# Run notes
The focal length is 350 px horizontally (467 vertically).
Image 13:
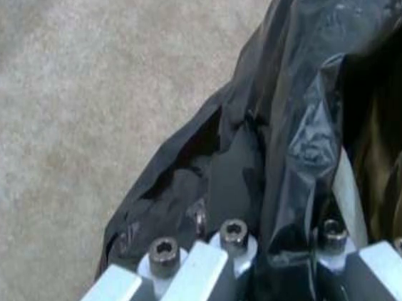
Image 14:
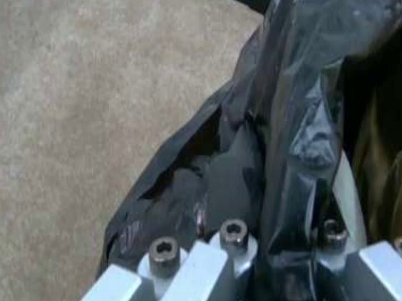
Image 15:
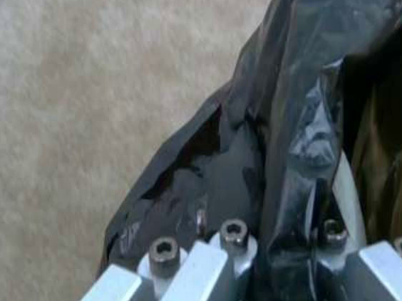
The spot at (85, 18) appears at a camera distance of sixty-seven centimetres.
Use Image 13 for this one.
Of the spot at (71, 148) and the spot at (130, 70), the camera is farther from the spot at (130, 70).
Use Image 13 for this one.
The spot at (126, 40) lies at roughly seventy-six centimetres from the camera.
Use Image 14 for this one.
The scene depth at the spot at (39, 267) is fifty-three centimetres.
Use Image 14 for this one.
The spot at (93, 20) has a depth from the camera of seventy-seven centimetres.
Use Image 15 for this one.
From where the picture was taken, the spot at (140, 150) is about fifty-nine centimetres away.
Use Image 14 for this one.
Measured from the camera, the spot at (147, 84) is seventy-three centimetres away.
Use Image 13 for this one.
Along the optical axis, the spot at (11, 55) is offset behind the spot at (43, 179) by nine centimetres.
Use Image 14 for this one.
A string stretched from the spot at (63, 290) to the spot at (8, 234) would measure ten centimetres.
